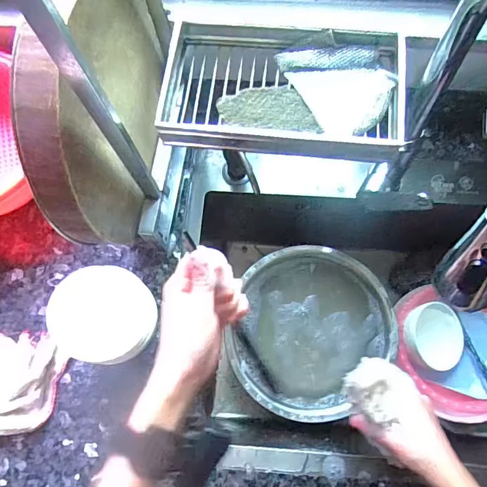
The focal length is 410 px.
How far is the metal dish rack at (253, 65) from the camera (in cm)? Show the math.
Edge pixels: (162, 86), (405, 101)
Actual size ≈ 28.1 cm
Apparent size = √((405 − 162)² + (101 − 86)²) = 243 px
Distance from the camera = focal length × actual size ÷ apparent size = 410 × 28.1 ÷ 243 = 47.4 cm
